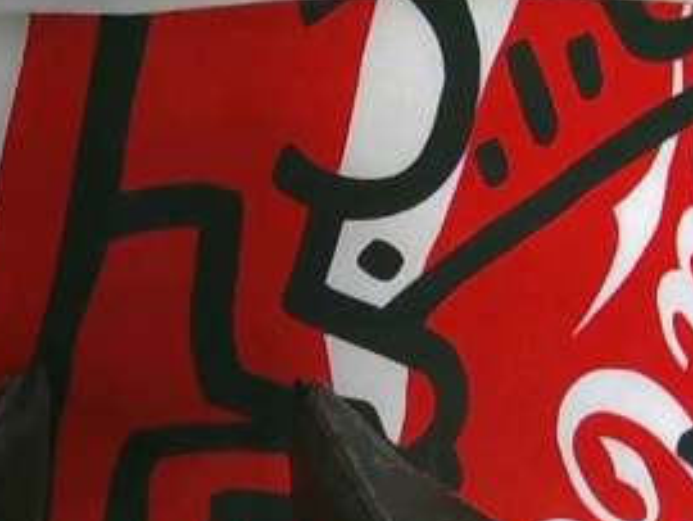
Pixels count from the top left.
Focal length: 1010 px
in the picture how much farther away the spot at <571, 401> is than the spot at <345, 278>
Something like 1.5 inches.
Say which is more distant from the camera: the spot at <460, 491> or the spot at <180, 24>.
Farther: the spot at <460, 491>
Report the point-to-point distance between the spot at <655, 178> and the spot at <396, 68>.
Best guess: 2.5 inches.
How far apart are the spot at <460, 491> and the spot at <594, 170> in real space, point to point?
It comes to 2.6 inches.
Checking: how far is the spot at <594, 170> from my camera right now?
Maybe 7.5 inches.
